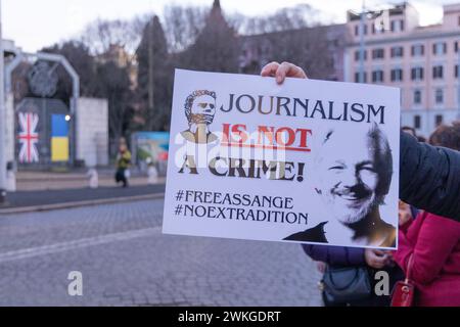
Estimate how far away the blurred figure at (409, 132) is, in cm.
344.2
